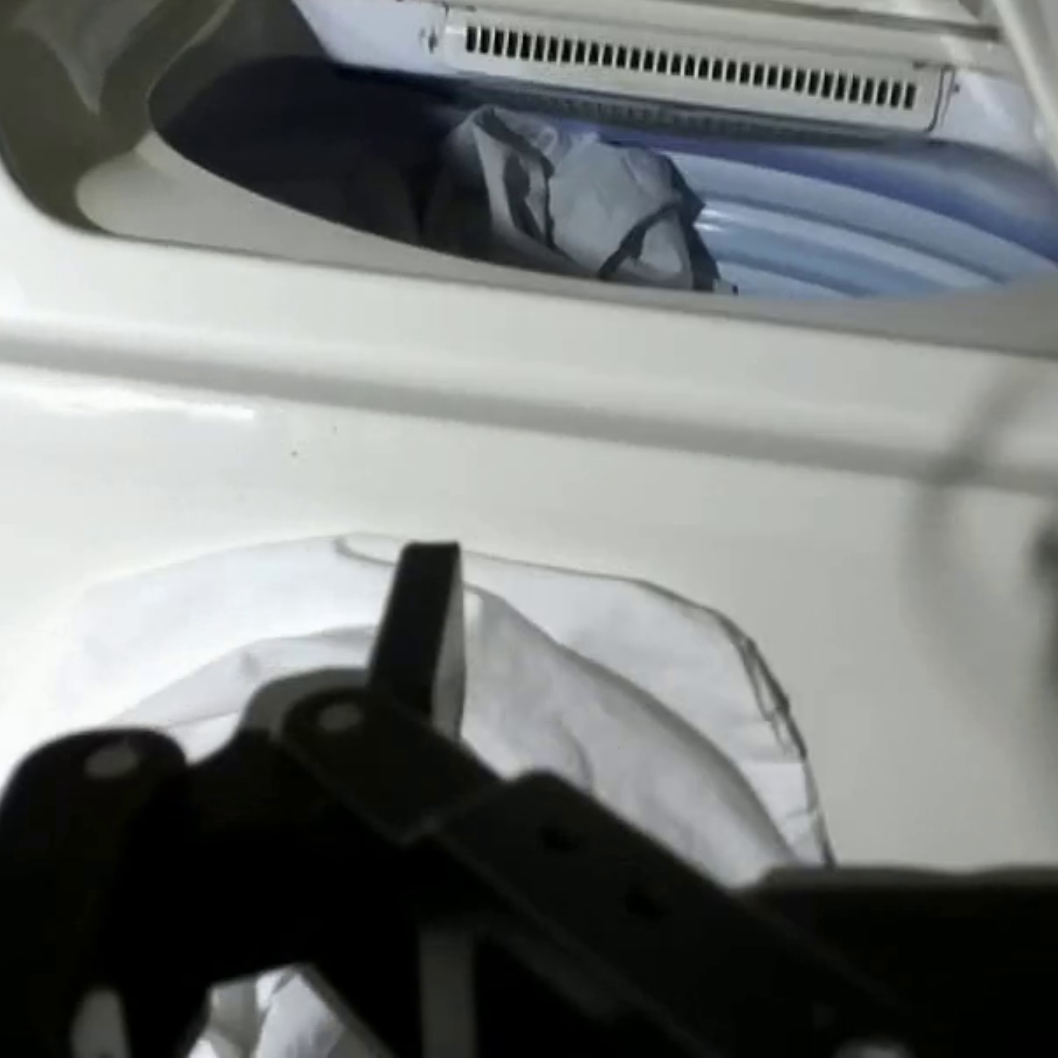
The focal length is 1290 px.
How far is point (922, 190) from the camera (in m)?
0.927
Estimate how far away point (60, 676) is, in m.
0.467
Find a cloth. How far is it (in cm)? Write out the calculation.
Pixel: (572, 204)
Edges: (438, 171), (698, 233)
Apparent size = √((698 − 438)² + (233 − 171)²) = 267 px
Physical size ≈ 20.1 cm
Distance = focal length × physical size / apparent size = 1290 × 20.1 / 267 = 97.1 cm
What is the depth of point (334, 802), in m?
0.106
